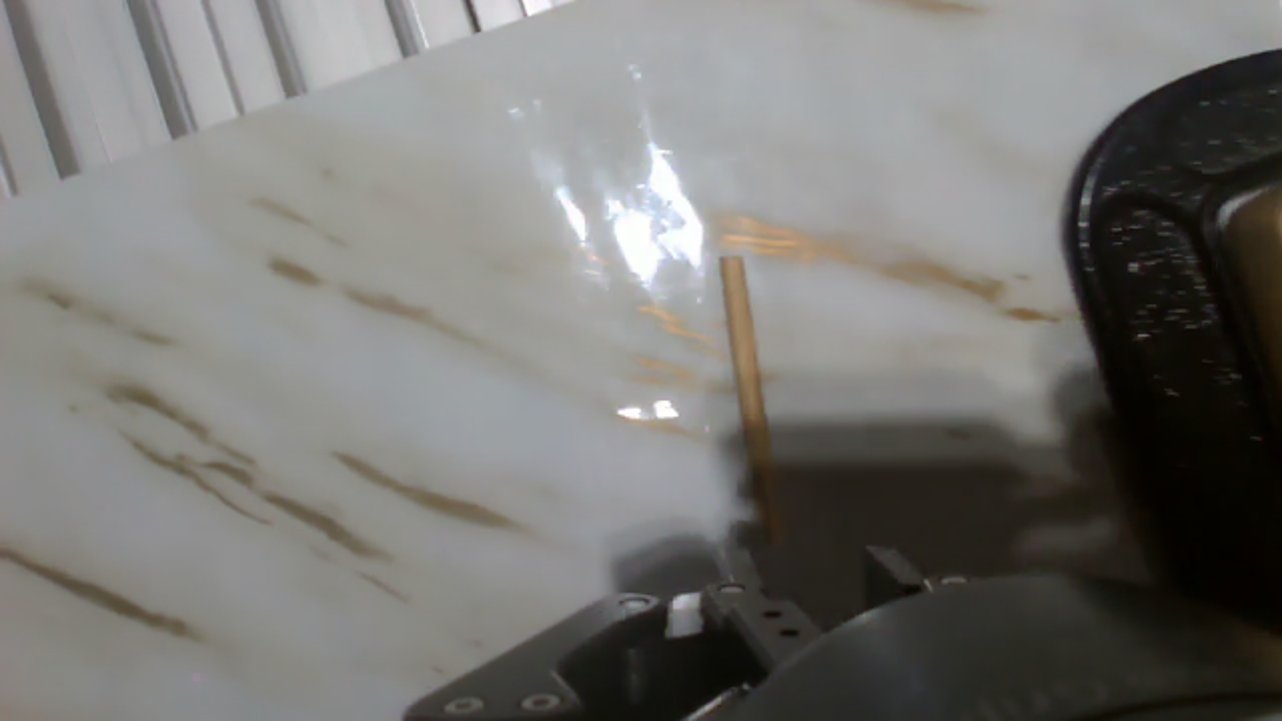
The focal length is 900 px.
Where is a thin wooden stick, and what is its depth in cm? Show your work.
Location: (732, 263)
Opposite edges: (730, 256), (770, 542)
Span in pixels = sqrt((770 - 730)^2 + (542 - 256)^2) = 289 px
Real span ≈ 10.2 cm
Distance = focal length * real span / span in pixels = 900 * 10.2 / 289 = 31.8 cm
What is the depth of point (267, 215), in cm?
32.6
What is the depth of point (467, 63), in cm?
32.1
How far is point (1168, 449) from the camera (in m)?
0.305
